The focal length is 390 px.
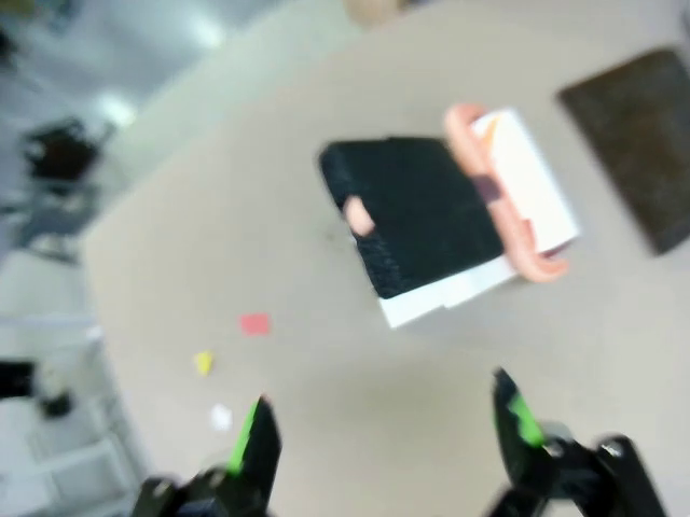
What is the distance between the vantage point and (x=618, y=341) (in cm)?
26.6

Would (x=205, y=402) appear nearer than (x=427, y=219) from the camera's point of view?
No

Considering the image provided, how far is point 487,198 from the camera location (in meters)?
0.235

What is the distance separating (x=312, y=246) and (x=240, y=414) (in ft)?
0.579

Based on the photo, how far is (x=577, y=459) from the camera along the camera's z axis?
77mm

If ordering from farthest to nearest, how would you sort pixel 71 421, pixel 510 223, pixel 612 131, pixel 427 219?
pixel 71 421
pixel 612 131
pixel 510 223
pixel 427 219

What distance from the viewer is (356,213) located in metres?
0.178

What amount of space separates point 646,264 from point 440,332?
7.58 inches

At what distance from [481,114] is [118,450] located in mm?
1690

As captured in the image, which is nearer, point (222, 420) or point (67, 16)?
point (222, 420)

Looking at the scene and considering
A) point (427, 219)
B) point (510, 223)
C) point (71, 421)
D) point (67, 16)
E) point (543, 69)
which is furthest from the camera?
point (67, 16)

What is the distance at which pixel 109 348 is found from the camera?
1.328ft

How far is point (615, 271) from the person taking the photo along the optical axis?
0.271 metres

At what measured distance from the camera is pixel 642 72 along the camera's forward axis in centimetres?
26.3

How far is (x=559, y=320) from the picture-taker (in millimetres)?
282

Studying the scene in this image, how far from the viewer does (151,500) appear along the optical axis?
0.075m

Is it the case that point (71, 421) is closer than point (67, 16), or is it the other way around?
point (71, 421)

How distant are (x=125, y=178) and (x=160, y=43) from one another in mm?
603

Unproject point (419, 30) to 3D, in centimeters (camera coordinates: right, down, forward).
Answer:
(7.3, -23.0, 33.2)

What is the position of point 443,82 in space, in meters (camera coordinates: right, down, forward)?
(0.089, -0.166, 0.322)

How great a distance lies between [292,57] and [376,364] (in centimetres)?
118.0

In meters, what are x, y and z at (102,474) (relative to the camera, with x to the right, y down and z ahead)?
(-1.021, 0.884, 1.246)

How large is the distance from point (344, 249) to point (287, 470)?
0.216 metres
